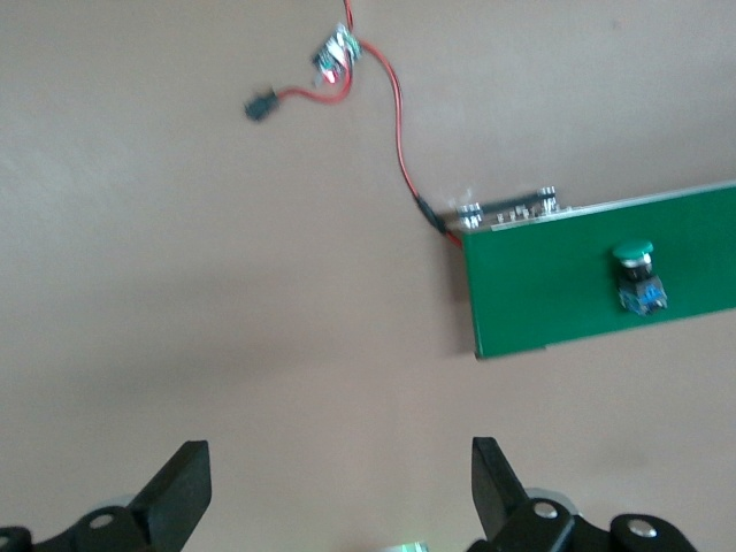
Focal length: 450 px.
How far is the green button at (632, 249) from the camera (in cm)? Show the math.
Physical size ≈ 4.1 cm
Edges: (613, 251), (652, 248)
Apparent size = √((652 − 613)² + (251 − 248)²) = 39 px
Depth = focal length × physical size / apparent size = 450 × 4.1 / 39 = 47.3 cm
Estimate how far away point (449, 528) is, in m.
0.651
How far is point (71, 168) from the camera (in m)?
0.505
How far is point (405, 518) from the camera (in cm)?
64.2
